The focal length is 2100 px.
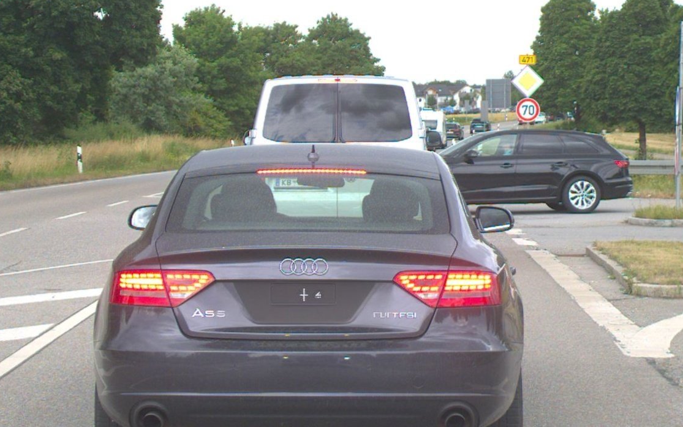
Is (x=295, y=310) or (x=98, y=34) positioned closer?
(x=295, y=310)

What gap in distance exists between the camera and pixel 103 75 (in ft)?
257

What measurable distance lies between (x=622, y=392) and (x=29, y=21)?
218 feet

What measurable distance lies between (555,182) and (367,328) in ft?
90.2

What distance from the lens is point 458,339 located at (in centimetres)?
808

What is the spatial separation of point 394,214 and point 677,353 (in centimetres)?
564

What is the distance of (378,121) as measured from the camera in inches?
799

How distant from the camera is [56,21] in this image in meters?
76.2

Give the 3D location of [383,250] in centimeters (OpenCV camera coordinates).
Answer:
(16, 14, 820)

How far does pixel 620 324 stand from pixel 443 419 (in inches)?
306

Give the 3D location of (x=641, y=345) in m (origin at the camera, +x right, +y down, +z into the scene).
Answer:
(2.03, 0.89, 14.20)

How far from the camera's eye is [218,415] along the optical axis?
26.5ft

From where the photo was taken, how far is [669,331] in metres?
15.1

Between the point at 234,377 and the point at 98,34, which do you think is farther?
the point at 98,34

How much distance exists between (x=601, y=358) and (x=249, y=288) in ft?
18.8

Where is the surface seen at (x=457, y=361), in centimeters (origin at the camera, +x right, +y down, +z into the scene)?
(45, 57, 808)

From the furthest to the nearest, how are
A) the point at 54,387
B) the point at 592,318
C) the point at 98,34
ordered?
the point at 98,34 → the point at 592,318 → the point at 54,387

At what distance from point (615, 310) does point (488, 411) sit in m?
8.90

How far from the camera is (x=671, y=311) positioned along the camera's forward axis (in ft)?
54.9

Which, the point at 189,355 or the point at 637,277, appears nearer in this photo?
the point at 189,355

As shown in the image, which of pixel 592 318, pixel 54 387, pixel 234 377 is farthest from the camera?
pixel 592 318

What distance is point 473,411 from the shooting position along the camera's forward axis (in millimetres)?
8059

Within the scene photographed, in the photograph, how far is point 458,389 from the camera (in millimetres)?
8027
